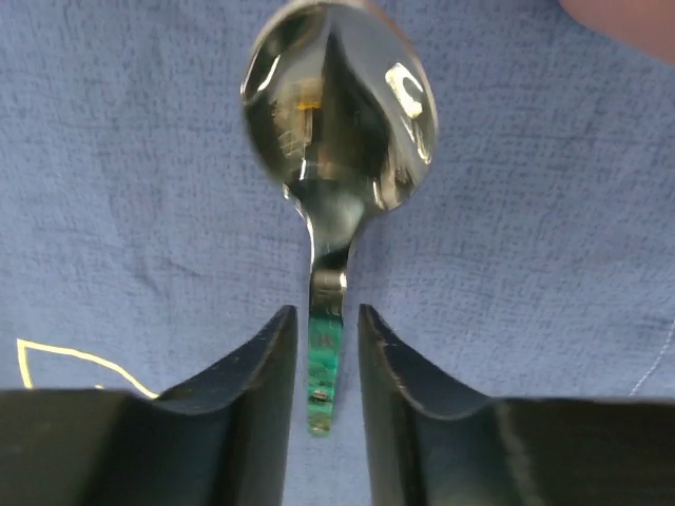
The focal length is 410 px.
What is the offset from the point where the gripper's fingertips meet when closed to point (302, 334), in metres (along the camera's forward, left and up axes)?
(0.038, 0.012, -0.015)

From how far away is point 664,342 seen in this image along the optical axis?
6.57 inches

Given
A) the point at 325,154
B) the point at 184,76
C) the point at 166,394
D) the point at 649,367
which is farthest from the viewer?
the point at 649,367

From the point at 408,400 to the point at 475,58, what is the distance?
0.104 metres

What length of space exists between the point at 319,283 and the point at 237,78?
7.2cm

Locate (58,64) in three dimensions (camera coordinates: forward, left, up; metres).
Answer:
(0.138, 0.094, 0.065)

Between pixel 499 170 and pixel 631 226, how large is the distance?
52 millimetres

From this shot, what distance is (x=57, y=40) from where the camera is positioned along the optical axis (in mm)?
134

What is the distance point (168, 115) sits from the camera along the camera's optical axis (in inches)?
5.63

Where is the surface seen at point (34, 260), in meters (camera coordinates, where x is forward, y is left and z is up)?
(0.184, 0.137, -0.002)

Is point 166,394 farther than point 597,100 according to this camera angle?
No

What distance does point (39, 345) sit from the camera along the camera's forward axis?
213mm

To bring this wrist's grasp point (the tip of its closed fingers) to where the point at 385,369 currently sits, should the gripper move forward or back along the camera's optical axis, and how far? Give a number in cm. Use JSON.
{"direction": "back", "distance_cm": 6.1}

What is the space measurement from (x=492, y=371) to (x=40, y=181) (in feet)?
0.677

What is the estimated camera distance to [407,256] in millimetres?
161

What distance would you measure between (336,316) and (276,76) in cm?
8.1

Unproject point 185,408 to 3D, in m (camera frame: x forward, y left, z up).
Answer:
(0.062, 0.023, -0.023)

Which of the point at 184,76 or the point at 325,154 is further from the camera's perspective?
the point at 184,76

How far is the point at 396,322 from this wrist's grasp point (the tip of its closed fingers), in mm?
43

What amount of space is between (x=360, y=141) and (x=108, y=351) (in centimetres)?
17.6

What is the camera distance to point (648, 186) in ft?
0.446

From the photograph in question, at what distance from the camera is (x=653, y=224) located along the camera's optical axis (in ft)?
0.466

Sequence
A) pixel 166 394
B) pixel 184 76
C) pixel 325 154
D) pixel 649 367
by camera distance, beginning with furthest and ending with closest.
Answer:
pixel 649 367 → pixel 184 76 → pixel 325 154 → pixel 166 394

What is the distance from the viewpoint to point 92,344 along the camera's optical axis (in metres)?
0.208

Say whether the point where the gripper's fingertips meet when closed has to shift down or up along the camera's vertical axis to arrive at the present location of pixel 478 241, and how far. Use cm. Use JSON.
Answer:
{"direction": "up", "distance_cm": 2.6}

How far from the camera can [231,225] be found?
163 millimetres

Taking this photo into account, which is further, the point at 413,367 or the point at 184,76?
the point at 184,76
